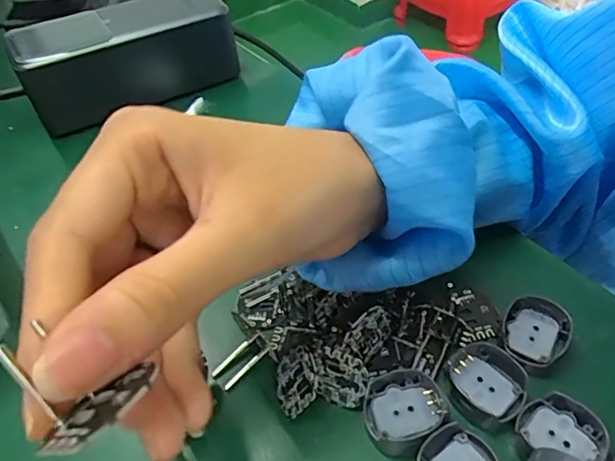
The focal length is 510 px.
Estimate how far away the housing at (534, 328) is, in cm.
19.9
